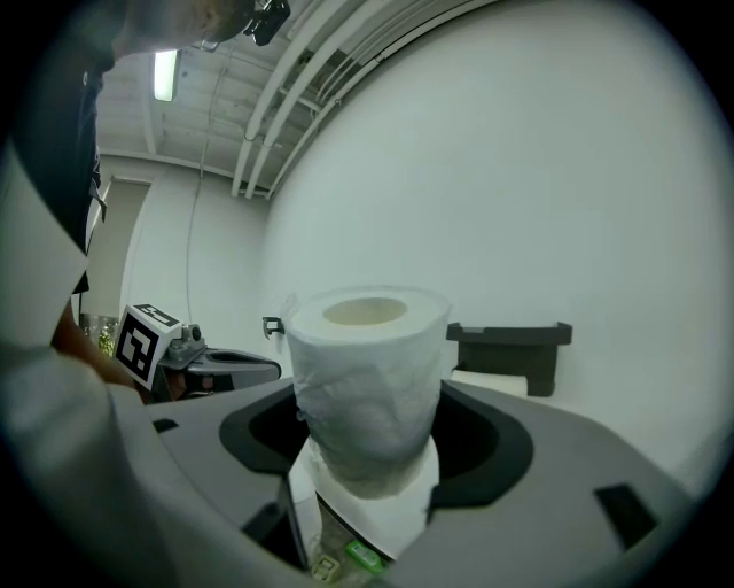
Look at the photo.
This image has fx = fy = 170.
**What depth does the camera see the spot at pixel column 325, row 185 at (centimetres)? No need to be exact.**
~82cm.

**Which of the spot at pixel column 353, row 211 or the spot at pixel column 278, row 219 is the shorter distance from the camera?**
The spot at pixel column 353, row 211.

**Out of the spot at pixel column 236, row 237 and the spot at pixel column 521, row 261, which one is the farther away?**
The spot at pixel column 236, row 237.

